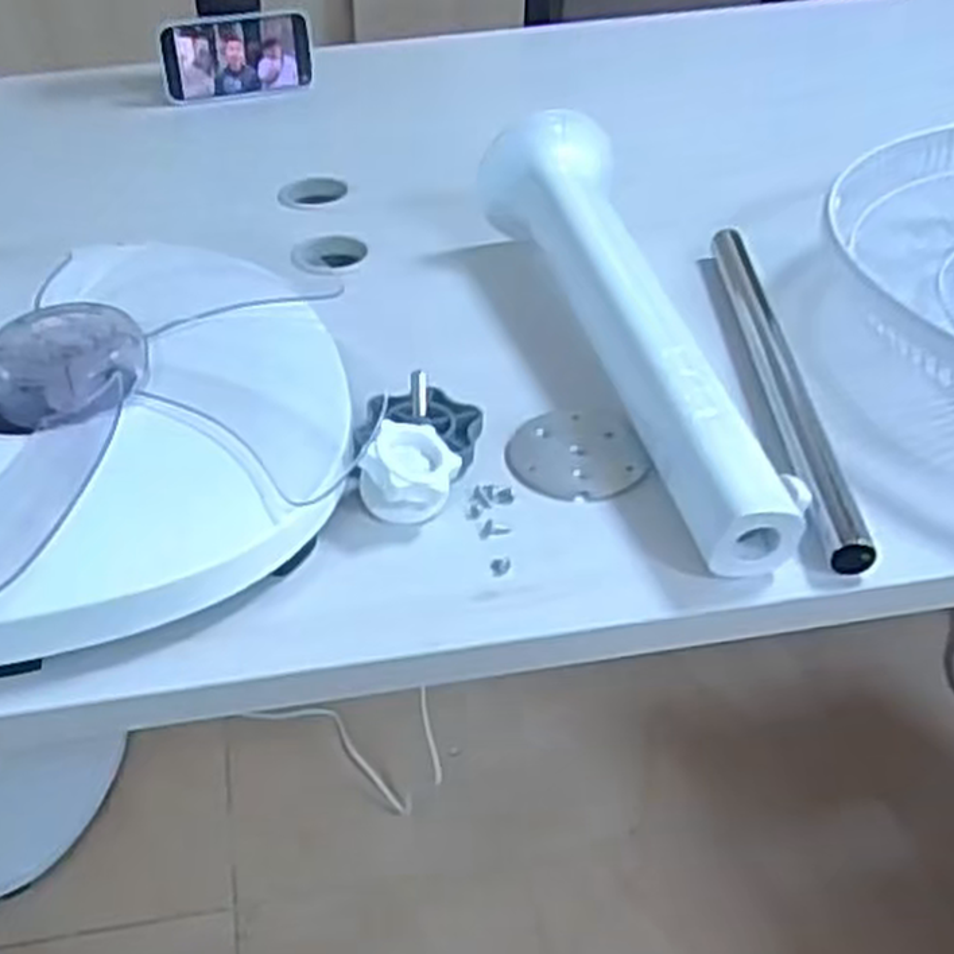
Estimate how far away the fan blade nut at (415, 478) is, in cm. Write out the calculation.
Edges: (408, 422), (408, 525)
Physical size parallel to the image plane ≈ 5.8 cm
Size in pixels = 525 − 422 = 103 px
Focal length ≈ 1060 px
Depth = focal length × physical size ÷ size in pixels = 1060 × 5.8 ÷ 103 = 59.7 cm
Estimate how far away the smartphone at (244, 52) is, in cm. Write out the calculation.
Edges: (161, 64), (310, 46)
Physical size parallel to the image plane ≈ 15.9 cm
Size in pixels = √((310 − 161)² + (64 − 46)²) = 150 px
Depth = focal length × physical size ÷ size in pixels = 1060 × 15.9 ÷ 150 = 112.4 cm
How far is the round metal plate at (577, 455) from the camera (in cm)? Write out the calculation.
Edges: (504, 458), (648, 458)
Physical size parallel to the image plane ≈ 8.8 cm
Size in pixels = 648 − 504 = 144 px
Depth = focal length × physical size ÷ size in pixels = 1060 × 8.8 ÷ 144 = 64.8 cm
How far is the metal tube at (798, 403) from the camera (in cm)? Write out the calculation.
Edges: (721, 229), (859, 574)
Physical size parallel to the image plane ≈ 23.9 cm
Size in pixels = √((859 − 721)² + (574 − 229)²) = 372 px
Depth = focal length × physical size ÷ size in pixels = 1060 × 23.9 ÷ 372 = 68.1 cm
